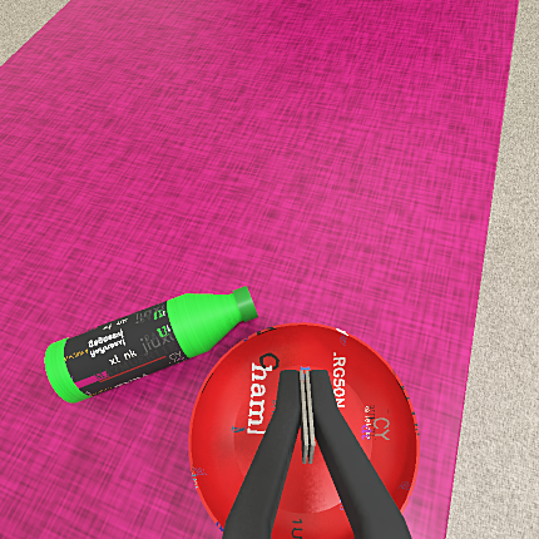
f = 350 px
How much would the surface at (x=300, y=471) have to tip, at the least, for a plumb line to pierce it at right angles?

~0°

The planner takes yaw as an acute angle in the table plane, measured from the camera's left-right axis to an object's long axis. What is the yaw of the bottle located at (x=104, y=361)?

~21°

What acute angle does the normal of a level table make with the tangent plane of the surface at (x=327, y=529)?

~50°

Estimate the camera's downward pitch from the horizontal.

~59°

